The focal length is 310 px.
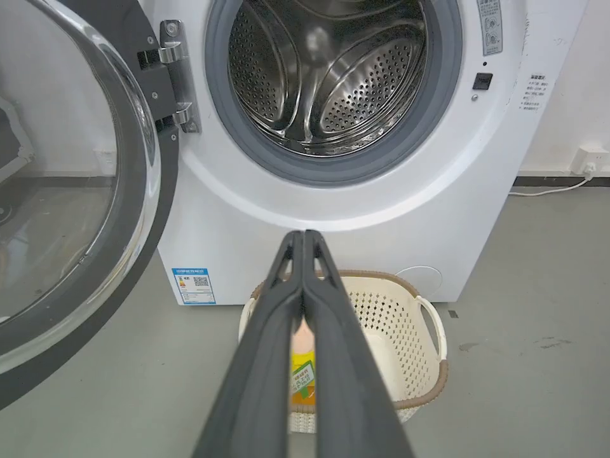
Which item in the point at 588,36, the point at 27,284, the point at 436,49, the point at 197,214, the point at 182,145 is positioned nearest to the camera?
the point at 27,284

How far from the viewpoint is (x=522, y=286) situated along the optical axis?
29.49 inches

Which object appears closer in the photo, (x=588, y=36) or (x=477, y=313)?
(x=477, y=313)

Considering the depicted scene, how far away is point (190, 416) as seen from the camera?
0.525 meters

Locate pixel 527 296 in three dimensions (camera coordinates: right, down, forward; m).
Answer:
(0.532, 0.164, 0.724)

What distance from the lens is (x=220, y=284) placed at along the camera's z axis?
624 mm

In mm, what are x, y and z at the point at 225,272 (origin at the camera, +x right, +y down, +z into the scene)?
(-154, 85, 603)

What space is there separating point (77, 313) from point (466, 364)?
25.09 inches

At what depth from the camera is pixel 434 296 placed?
66.0 cm

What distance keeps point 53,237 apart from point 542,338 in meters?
0.857

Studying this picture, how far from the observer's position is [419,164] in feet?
1.589

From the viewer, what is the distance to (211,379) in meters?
0.574

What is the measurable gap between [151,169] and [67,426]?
51.7cm

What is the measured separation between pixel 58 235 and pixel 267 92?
0.582 m

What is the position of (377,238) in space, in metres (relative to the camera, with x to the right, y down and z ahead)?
(0.128, 0.017, 0.553)

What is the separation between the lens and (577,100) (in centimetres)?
92.2

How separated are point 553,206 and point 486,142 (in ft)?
2.684

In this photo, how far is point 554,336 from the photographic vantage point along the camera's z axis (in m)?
0.639

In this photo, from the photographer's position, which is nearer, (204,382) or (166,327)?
(204,382)

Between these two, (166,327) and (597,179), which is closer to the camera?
(166,327)

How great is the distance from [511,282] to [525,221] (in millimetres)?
314

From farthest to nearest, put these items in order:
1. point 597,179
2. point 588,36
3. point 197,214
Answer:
point 597,179 → point 588,36 → point 197,214

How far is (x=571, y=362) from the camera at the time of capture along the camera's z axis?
0.591 metres
